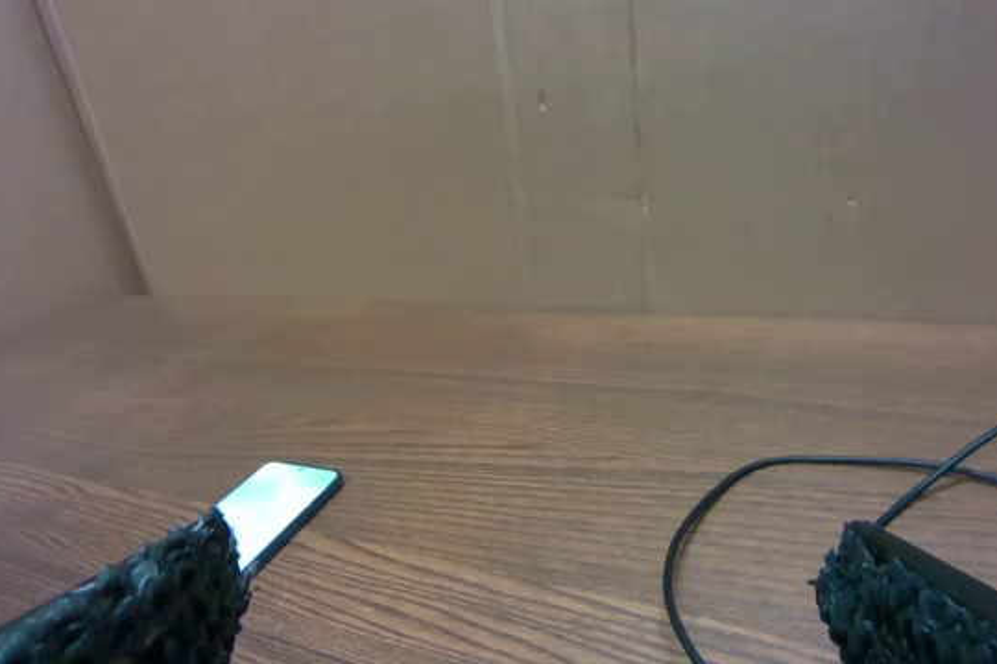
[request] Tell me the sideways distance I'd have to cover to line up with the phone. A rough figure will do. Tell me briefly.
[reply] About 0.19 meters left.
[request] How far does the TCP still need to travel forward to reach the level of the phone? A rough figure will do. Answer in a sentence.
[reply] That'd be 0.25 meters.
